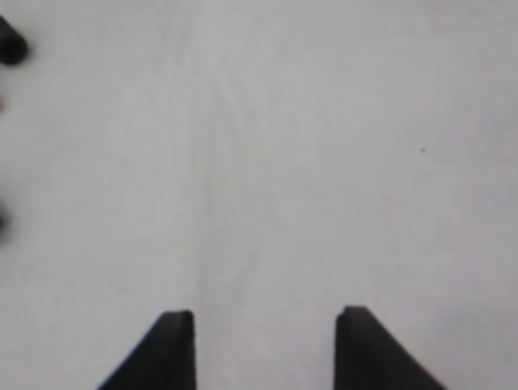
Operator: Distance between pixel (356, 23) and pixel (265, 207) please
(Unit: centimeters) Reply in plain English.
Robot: Close to 12.7 centimetres.
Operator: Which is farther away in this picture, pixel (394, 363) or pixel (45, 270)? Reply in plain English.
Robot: That's pixel (45, 270).
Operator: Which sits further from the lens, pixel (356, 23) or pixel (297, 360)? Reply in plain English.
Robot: Pixel (356, 23) sits farther back.
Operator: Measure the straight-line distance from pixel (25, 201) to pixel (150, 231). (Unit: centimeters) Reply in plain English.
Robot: About 6.3 centimetres.
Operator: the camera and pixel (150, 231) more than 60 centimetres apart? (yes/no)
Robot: no
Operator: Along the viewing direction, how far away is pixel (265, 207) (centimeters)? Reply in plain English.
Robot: It's roughly 25.4 centimetres from the lens.
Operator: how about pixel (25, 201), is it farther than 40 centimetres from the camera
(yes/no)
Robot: no
